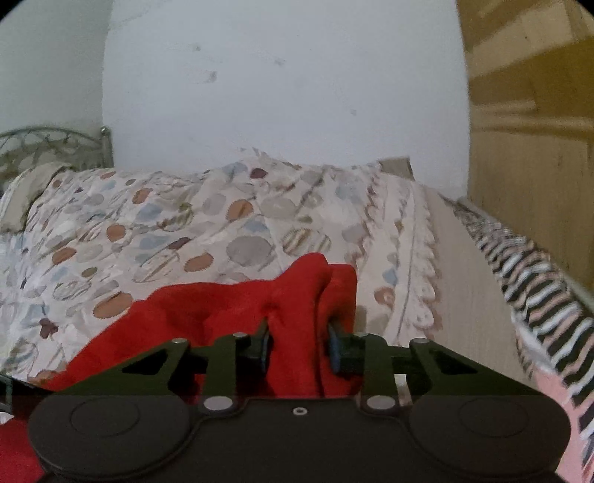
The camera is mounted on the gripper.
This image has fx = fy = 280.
What's the range from the camera to pixel x=121, y=65? Round it.
132 centimetres.

Depth estimate for pixel x=469, y=87, please. Round it.
100 centimetres.

How far is pixel x=500, y=159 beyond pixel x=219, y=247 as seen from the camera? Round it.
42 centimetres.

Camera distance of pixel x=244, y=122? Round it.
138 centimetres.

Depth to pixel x=390, y=422, please. Round it.
5 centimetres.

Taking depth into account, what's the distance between pixel x=390, y=422 and pixel x=500, y=159? Round it.
120 centimetres.

How far from the camera would you say pixel x=194, y=70 is? Round it.
129 centimetres.

